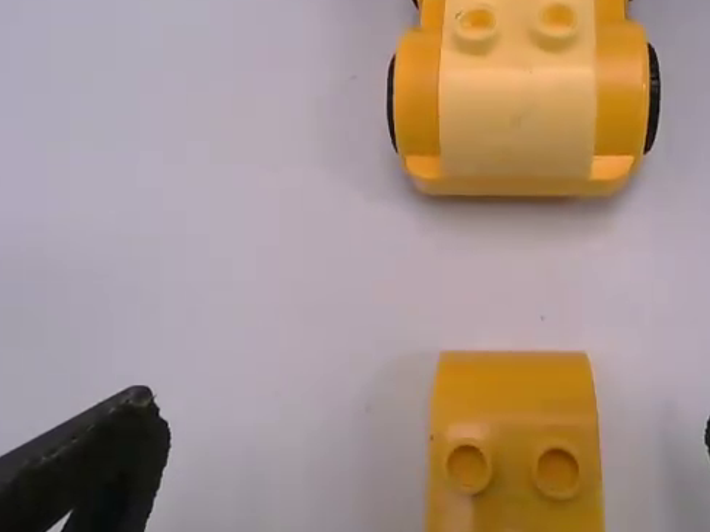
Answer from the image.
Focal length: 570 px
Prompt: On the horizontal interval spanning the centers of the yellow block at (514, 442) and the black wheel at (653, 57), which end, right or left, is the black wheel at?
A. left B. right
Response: B

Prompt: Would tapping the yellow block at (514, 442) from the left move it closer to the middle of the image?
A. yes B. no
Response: B

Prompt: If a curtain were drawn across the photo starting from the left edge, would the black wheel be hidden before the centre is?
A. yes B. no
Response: B

